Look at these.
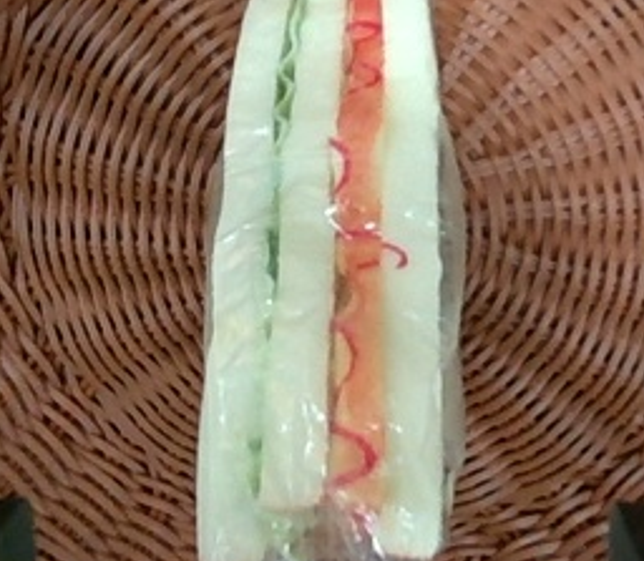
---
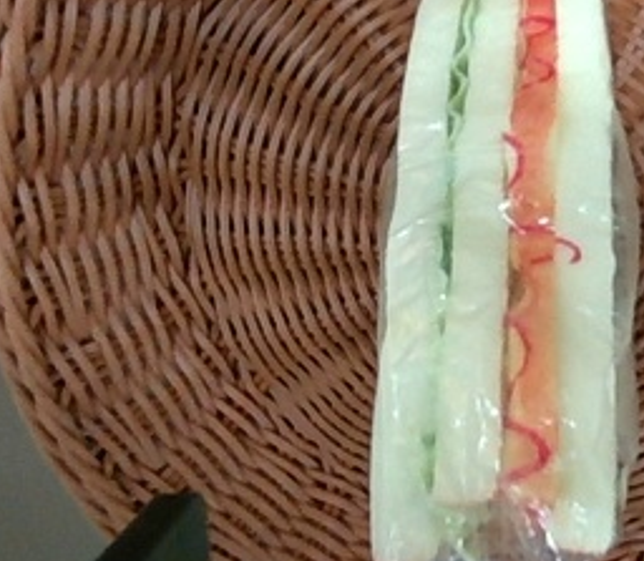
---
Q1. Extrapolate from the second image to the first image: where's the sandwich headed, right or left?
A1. Left.

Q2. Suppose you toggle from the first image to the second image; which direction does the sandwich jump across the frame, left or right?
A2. Right.

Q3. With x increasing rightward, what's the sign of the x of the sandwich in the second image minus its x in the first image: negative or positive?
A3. Positive.

